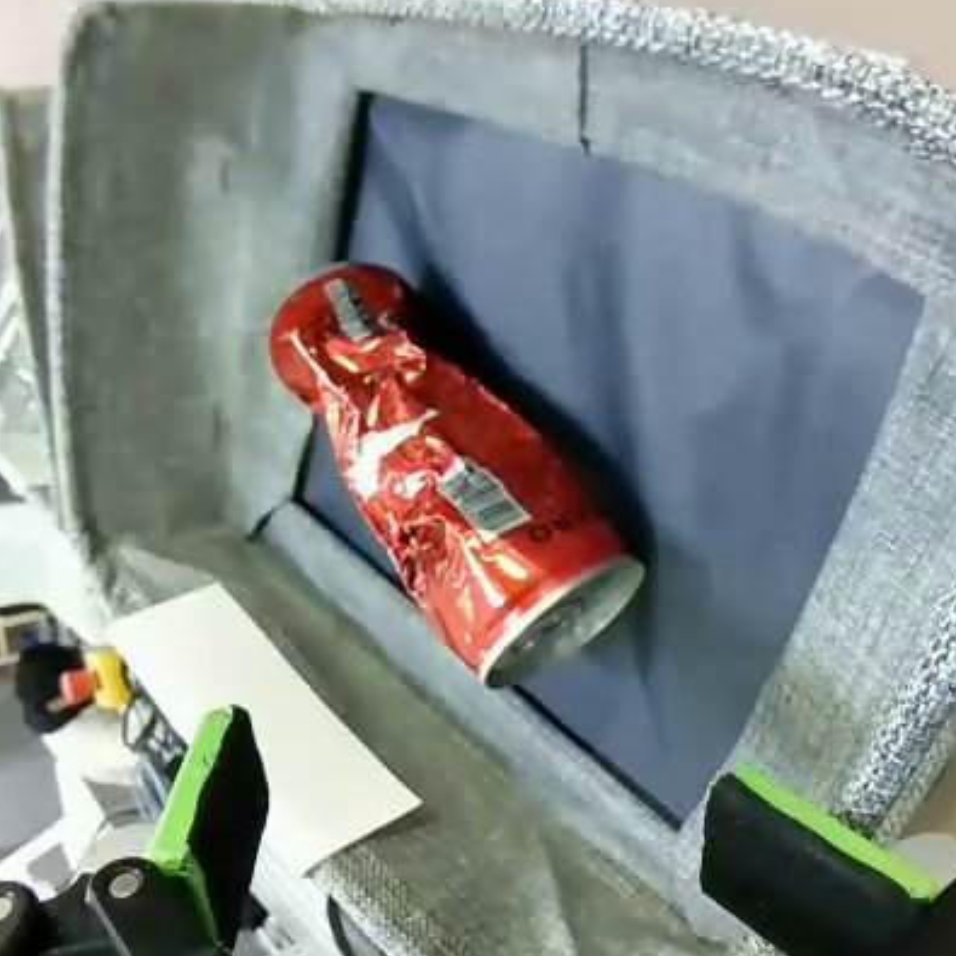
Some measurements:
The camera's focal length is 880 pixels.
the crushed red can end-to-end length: 13.0 centimetres
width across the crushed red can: 4.9 centimetres
